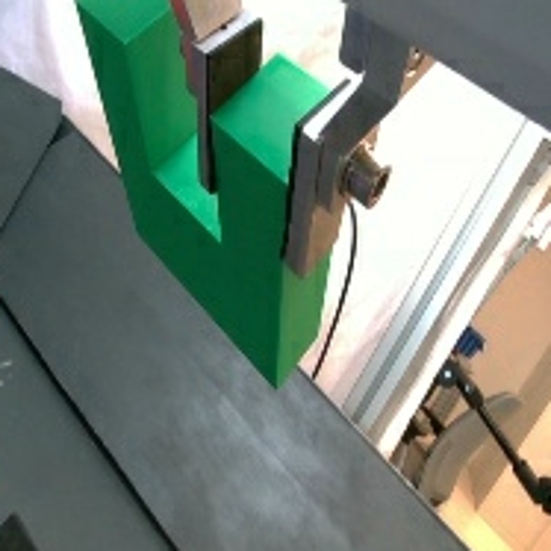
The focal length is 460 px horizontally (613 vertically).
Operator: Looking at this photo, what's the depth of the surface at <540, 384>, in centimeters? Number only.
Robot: 390.5
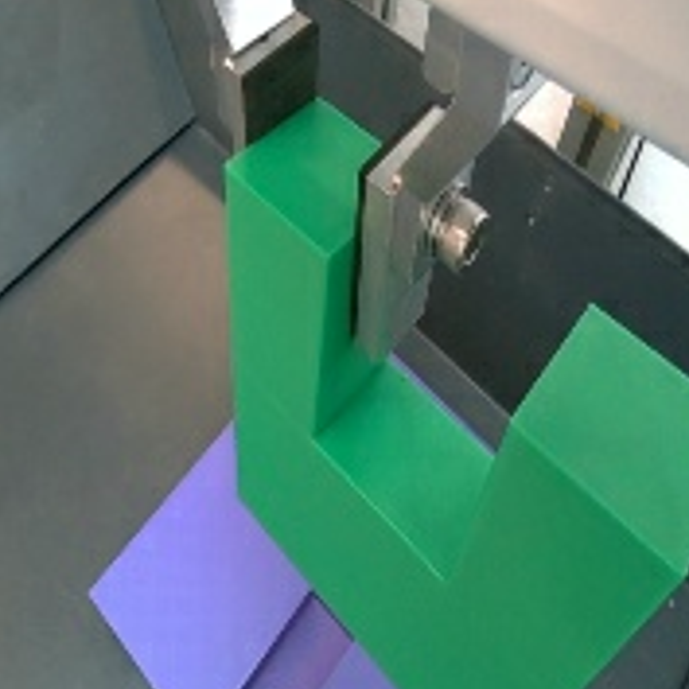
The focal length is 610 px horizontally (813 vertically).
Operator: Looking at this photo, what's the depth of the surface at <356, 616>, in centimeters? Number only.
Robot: 17.5
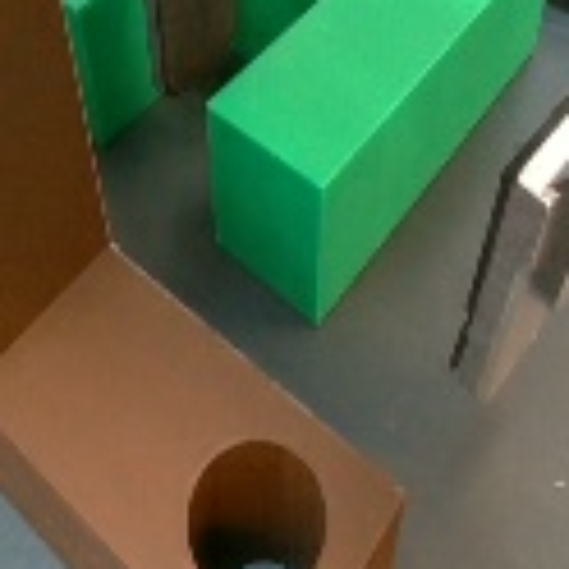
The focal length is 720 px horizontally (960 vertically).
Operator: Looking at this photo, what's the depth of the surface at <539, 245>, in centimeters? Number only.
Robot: 11.1
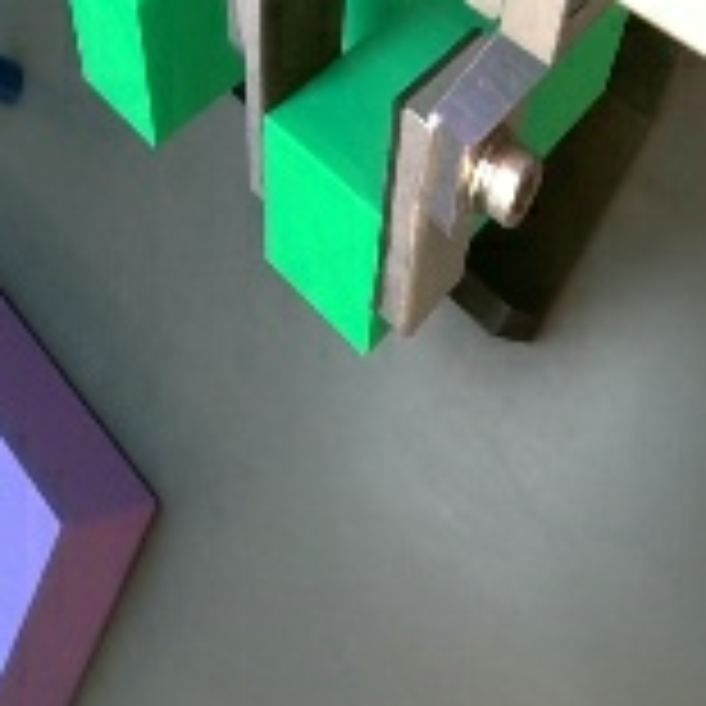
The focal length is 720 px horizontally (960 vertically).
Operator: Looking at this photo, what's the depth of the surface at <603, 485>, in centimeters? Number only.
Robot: 21.5
